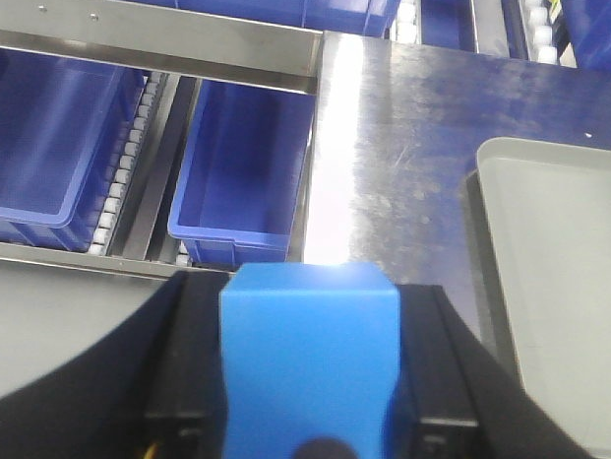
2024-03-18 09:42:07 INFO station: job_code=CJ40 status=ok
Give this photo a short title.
Gripper above a metal workstation
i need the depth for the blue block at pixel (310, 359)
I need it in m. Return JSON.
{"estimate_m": 0.089}
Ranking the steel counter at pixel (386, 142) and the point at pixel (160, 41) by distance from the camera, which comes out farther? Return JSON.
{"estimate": "point at pixel (160, 41)"}
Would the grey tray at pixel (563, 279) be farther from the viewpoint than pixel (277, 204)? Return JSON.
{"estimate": false}
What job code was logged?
The logged job code is CJ40.
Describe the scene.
A bright blue object sits between the dark gripper parts at the bottom of the view. Beyond it are metal surfaces, blue bins or trays and rows of small white rollers. A pale grey tray lies on the right.
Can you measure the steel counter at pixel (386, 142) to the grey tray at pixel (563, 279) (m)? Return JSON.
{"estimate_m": 0.170}
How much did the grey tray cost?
Can't tell from a photo.
